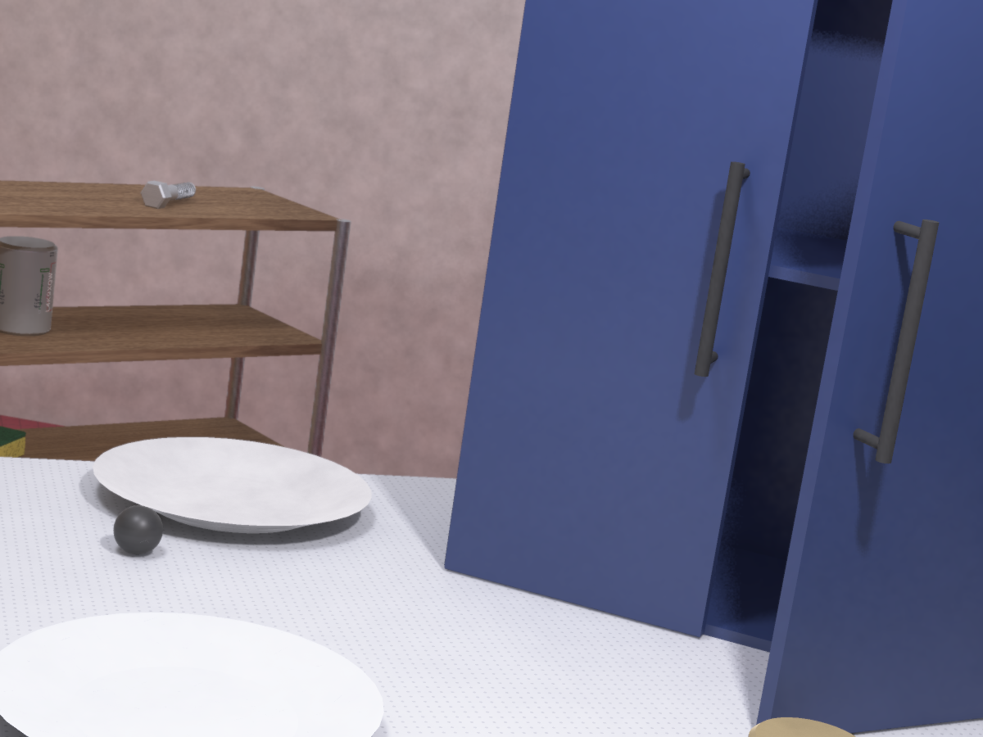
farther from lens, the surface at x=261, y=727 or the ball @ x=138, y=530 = The ball @ x=138, y=530.
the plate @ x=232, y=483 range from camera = 1.7 m.
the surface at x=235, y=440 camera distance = 1.8 m.
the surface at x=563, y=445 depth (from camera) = 1.5 m.
